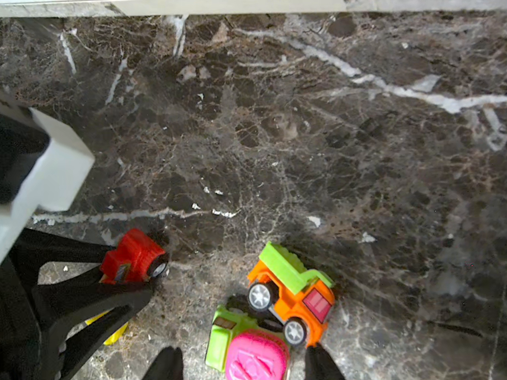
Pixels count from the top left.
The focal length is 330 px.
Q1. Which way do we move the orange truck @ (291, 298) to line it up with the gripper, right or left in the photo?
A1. left

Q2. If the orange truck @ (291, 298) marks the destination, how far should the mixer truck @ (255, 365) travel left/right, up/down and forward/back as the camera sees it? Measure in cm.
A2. right by 1.8 cm, up by 2.7 cm and forward by 0.7 cm

